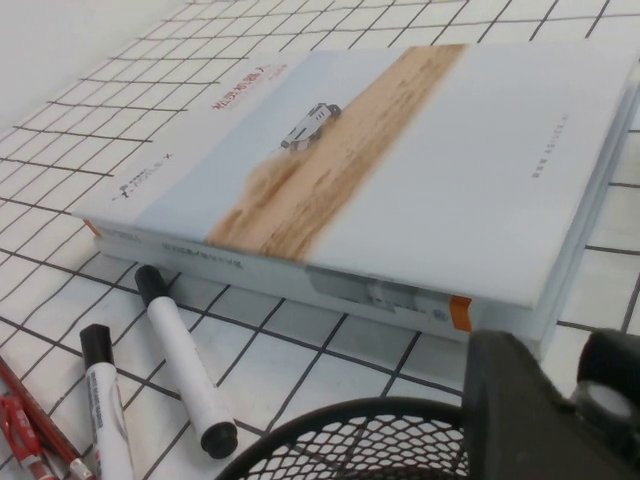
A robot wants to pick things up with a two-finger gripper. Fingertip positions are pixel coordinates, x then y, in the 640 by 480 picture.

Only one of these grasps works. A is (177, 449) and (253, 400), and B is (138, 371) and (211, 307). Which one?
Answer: B

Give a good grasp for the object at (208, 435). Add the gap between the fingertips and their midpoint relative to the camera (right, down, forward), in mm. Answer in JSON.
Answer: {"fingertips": [[148, 371], [215, 331]], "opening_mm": 38, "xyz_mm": [-67, 52, 308]}

